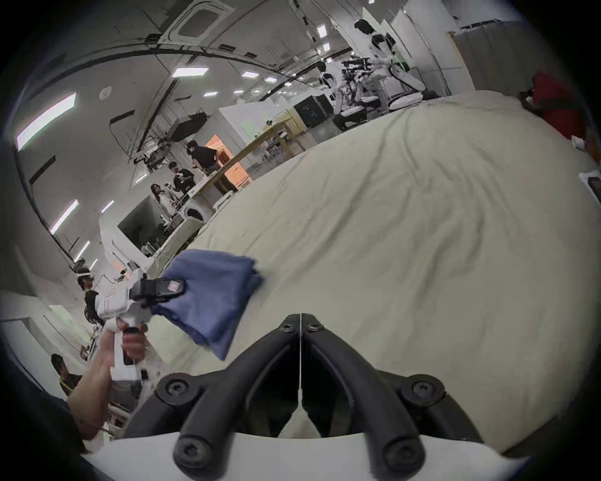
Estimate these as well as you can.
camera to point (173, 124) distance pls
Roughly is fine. I'd say 440 centimeters.
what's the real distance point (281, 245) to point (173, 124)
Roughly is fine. I'd say 738 centimeters.
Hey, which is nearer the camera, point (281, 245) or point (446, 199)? Point (446, 199) is closer.
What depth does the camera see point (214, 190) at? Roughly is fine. It's 280 centimeters away.
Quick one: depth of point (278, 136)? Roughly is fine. Approximately 170 centimeters.
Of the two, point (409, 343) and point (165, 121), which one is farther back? Point (165, 121) is deeper.
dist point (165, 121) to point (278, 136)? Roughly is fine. The distance is about 735 centimeters.
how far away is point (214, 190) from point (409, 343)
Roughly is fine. Around 327 centimeters.
